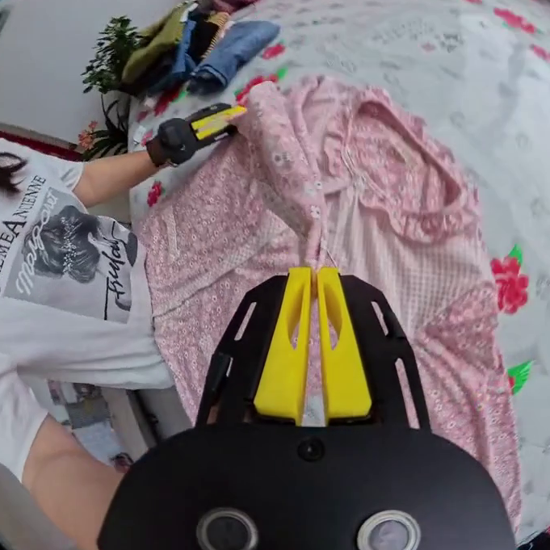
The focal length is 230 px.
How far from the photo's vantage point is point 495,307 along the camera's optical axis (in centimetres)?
16.3

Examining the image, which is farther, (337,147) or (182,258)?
(182,258)

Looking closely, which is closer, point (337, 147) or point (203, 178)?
point (337, 147)

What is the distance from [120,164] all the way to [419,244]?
509 mm

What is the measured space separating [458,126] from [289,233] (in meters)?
0.30

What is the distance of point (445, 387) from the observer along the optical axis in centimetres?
20.2

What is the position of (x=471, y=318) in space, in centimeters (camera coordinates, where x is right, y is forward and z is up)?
(20.9, 18.1, -4.8)

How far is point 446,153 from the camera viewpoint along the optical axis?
21.4cm

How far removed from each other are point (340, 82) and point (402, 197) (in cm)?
25.5

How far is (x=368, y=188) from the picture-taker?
9.92 inches

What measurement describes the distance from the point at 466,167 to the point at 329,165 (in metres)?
0.19

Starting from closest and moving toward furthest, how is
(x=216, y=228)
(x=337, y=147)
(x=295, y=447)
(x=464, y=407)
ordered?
(x=295, y=447)
(x=464, y=407)
(x=337, y=147)
(x=216, y=228)

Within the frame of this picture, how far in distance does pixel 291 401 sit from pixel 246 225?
0.32m

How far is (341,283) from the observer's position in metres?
0.10

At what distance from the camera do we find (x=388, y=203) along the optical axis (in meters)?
0.24

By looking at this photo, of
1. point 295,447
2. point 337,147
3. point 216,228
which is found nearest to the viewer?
point 295,447

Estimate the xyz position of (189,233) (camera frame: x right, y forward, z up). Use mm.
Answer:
(-171, 433, 81)

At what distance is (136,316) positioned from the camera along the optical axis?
1.361 ft

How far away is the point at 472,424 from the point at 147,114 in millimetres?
1258

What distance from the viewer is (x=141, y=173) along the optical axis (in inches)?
14.70

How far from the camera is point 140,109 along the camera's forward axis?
0.78 m

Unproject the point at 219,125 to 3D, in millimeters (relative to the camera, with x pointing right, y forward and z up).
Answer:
(-106, 350, 263)

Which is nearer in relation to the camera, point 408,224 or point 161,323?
point 408,224
